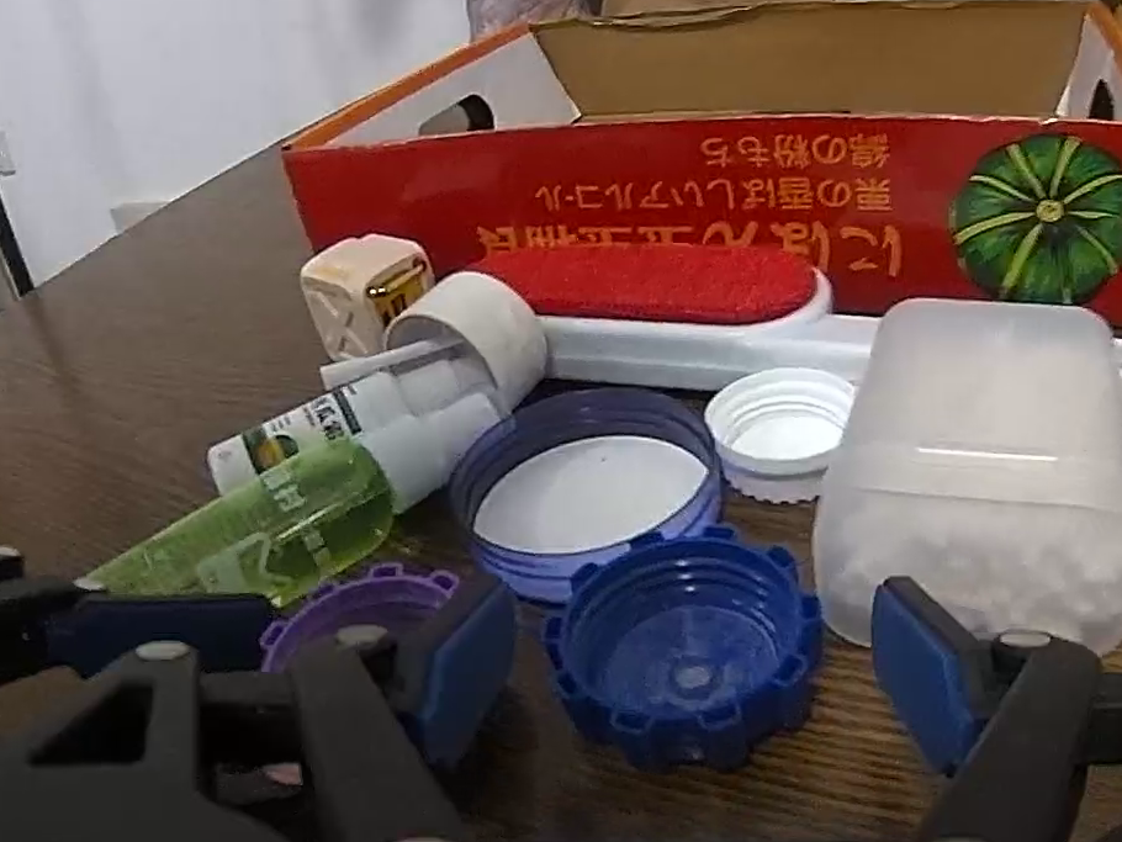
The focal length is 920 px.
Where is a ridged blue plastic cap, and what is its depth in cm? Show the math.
Pixel: (688, 661)
Edges: (555, 685), (822, 624)
Span in pixels = sqrt((822 - 555)**2 + (685 - 624)**2) = 274 px
Real span ~ 5.1 cm
Distance = focal length * real span / span in pixels = 920 * 5.1 / 274 = 17.1 cm
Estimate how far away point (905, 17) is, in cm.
44.7
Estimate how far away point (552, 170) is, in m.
0.303
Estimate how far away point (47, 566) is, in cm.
23.9
